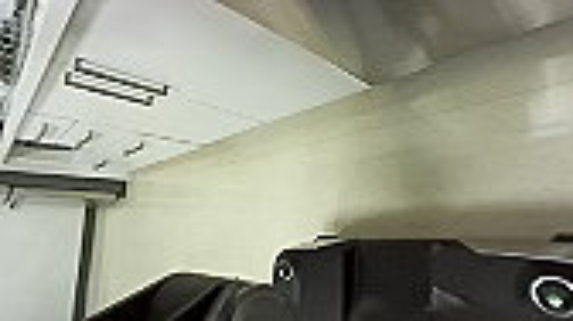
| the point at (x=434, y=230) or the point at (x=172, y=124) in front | The point at (x=434, y=230). |
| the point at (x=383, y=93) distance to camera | 99.0 cm. |
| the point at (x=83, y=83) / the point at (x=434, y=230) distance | 105.1 cm. |
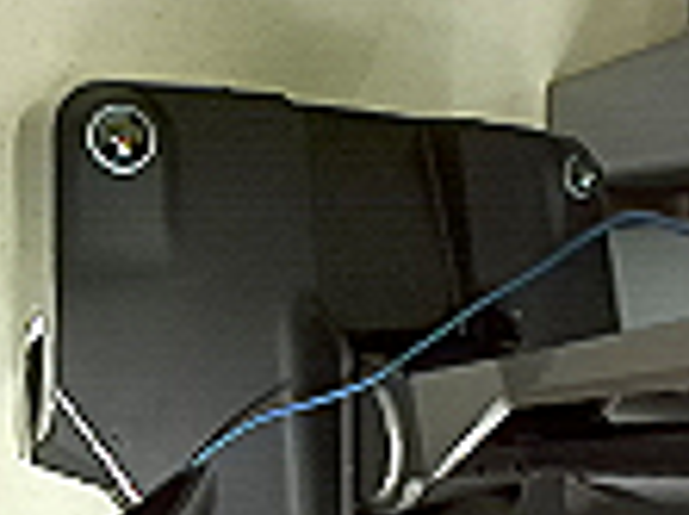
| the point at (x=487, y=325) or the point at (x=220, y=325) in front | The point at (x=220, y=325). |
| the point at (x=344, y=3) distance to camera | 89.6 cm. |
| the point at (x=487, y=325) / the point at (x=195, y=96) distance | 36.8 cm. |
